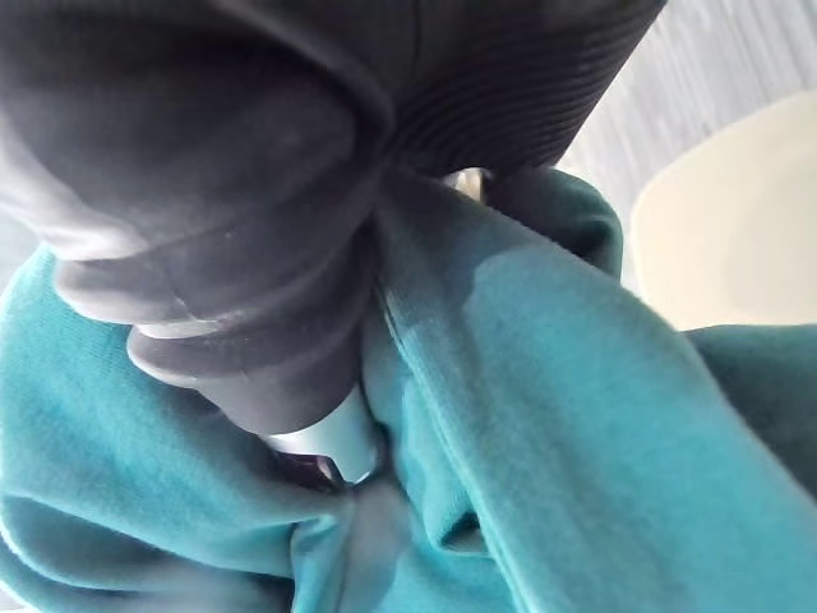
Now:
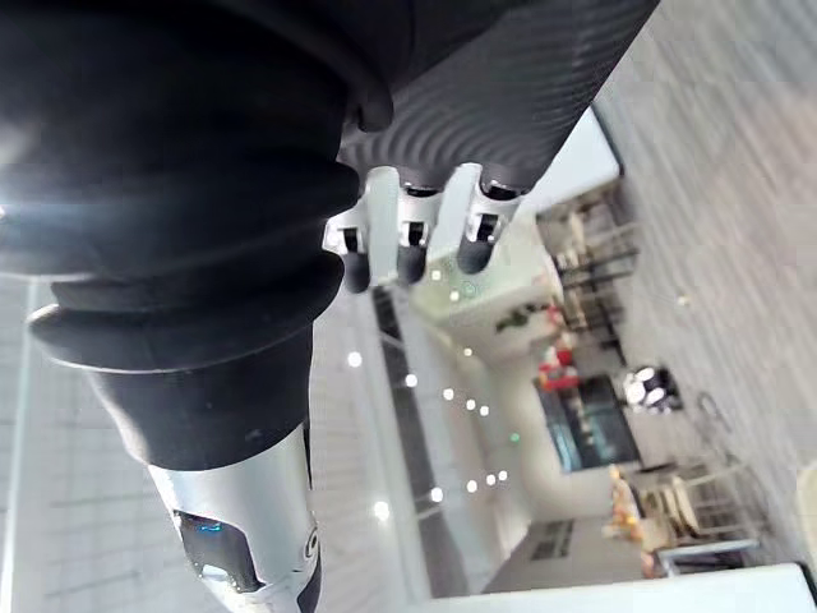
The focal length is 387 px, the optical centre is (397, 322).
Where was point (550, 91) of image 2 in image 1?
on the gripper
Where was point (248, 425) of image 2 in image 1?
on the gripper
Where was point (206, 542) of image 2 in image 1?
on the gripper
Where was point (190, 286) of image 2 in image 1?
on the gripper
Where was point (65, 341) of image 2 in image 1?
on the gripper
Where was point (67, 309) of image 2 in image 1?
on the gripper
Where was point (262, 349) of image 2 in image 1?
on the gripper
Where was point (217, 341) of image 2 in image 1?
on the gripper
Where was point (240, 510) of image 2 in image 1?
on the gripper
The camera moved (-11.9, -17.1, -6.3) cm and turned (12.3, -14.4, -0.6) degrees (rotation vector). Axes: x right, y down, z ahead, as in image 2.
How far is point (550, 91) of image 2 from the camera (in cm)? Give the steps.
In image 1: it moves with the camera, so can't triangulate
Depth ≈ 9.8 cm
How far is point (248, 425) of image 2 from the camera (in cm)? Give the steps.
In image 1: it moves with the camera, so can't triangulate
Depth ≈ 7.5 cm
